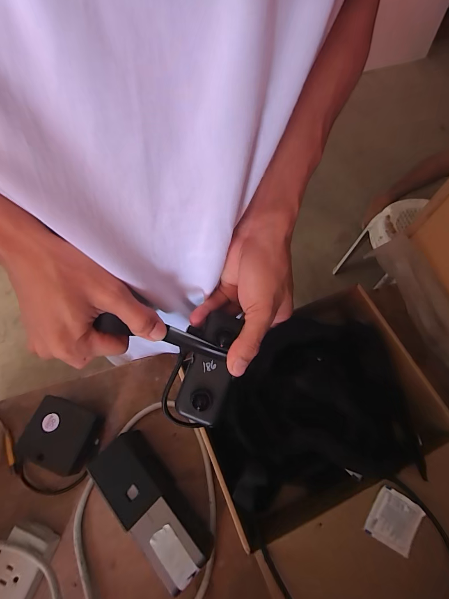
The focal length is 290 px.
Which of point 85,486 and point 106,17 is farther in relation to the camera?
point 85,486

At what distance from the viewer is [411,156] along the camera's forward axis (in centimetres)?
143.5

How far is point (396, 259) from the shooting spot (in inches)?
17.63

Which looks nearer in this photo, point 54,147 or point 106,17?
point 106,17

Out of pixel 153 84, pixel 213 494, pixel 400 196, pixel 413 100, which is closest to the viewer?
pixel 153 84

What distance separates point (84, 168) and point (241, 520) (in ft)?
1.12

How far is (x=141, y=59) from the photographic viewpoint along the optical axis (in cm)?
13.7

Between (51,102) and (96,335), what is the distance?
158 millimetres

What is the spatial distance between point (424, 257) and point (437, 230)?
45 mm

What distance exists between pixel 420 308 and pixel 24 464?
585 millimetres

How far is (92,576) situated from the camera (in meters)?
0.33

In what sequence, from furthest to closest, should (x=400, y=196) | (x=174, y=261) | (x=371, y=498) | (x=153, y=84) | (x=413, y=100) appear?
(x=413, y=100), (x=400, y=196), (x=371, y=498), (x=174, y=261), (x=153, y=84)

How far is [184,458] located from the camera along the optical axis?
1.241ft

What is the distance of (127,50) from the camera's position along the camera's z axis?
5.20 inches

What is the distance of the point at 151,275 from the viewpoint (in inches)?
9.71

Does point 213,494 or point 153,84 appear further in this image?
point 213,494

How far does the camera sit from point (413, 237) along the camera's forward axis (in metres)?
0.48

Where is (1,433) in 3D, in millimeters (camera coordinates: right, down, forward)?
(-301, 180, 386)

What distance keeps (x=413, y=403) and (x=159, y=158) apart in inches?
15.33

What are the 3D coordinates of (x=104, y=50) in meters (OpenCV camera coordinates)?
(-0.054, -0.111, 0.129)

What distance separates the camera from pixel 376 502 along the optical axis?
30.1 centimetres

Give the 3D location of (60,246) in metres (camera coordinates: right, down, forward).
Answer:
(-0.126, -0.041, 0.219)

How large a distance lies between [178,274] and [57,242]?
100 millimetres
